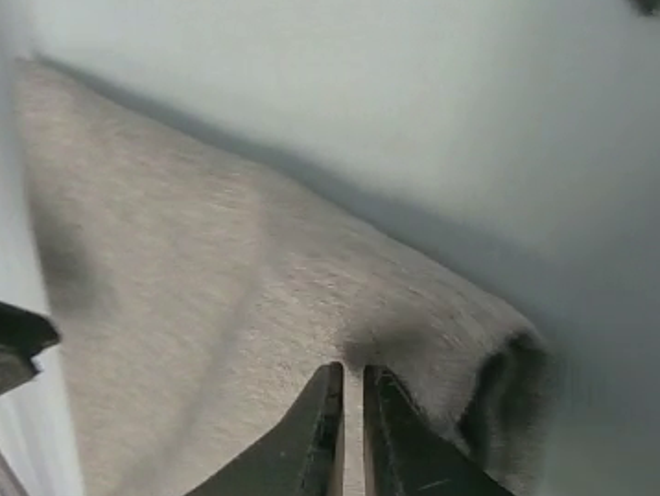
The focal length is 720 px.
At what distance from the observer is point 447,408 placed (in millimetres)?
166

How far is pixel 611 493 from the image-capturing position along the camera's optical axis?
138 mm

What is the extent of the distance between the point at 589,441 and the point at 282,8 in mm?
122

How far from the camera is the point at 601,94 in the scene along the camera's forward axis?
0.119 metres

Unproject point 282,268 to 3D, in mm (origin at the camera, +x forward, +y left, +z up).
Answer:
(209, 14, -6)

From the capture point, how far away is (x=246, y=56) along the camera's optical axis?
196 millimetres

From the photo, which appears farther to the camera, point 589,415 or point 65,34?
point 65,34

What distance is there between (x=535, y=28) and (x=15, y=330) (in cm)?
24.7

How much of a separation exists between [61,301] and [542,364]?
27.1cm

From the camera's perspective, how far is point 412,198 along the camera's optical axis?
0.531ft

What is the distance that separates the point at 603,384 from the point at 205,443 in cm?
19.7

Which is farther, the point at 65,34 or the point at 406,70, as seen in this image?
the point at 65,34

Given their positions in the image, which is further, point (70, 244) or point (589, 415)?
point (70, 244)

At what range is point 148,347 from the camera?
305 mm

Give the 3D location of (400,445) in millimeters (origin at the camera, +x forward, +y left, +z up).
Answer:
(101, -10, -28)

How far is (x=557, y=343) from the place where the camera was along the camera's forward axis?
138mm

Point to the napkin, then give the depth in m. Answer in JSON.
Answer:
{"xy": [223, 310], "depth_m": 0.247}

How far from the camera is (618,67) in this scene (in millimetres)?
115
